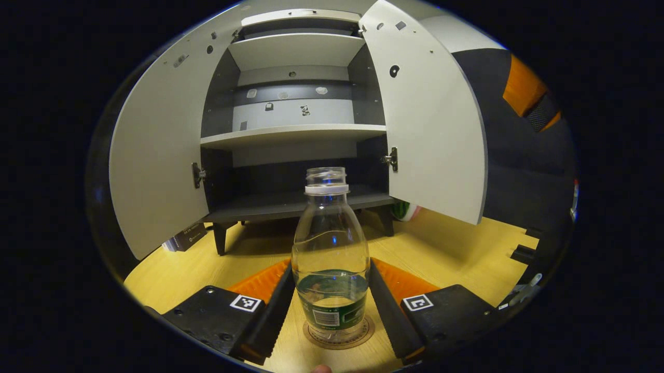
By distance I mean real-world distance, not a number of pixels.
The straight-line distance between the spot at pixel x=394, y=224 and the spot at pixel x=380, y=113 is 0.384 m.
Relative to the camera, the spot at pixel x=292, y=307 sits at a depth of 0.207 m.
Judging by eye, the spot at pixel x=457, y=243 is 0.321 m from the camera.
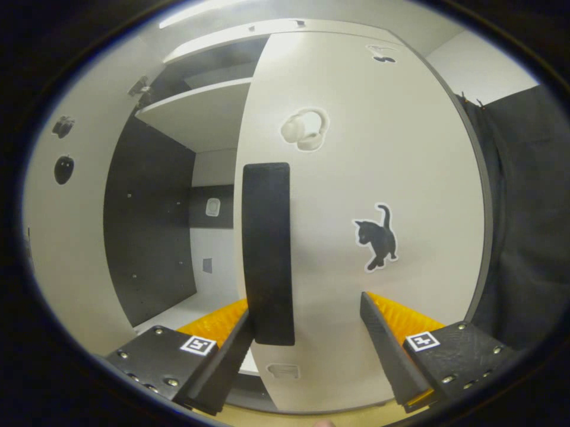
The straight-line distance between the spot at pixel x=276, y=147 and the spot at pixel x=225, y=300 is 0.434 m.
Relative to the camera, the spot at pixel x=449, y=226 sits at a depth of 0.126 m.
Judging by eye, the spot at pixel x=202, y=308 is 0.346 m from the camera.
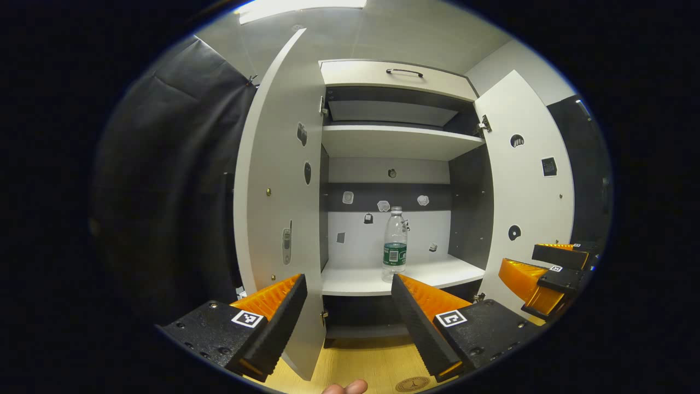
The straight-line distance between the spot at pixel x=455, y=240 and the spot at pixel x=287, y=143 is 0.684 m.
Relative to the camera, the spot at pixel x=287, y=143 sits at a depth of 0.185 m.
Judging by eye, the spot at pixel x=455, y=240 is 0.584 m from the camera.
